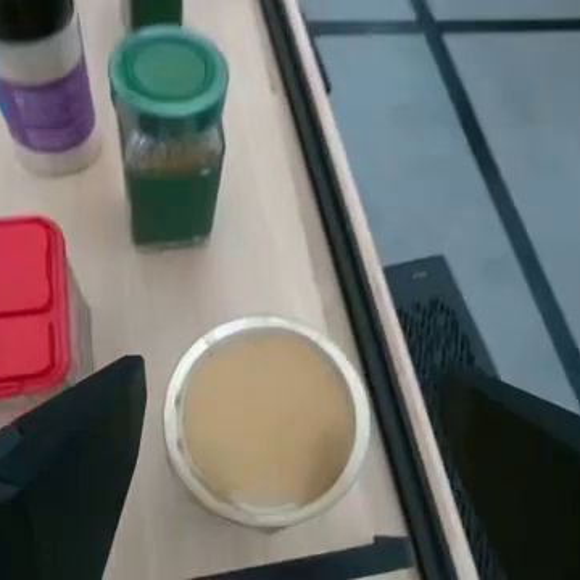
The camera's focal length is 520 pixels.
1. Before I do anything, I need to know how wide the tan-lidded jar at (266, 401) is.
0.057 meters wide.
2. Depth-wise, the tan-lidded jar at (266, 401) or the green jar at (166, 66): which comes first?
The tan-lidded jar is the nearer one.
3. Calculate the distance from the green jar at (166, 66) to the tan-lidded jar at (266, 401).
Roughly 0.129 meters in a straight line.
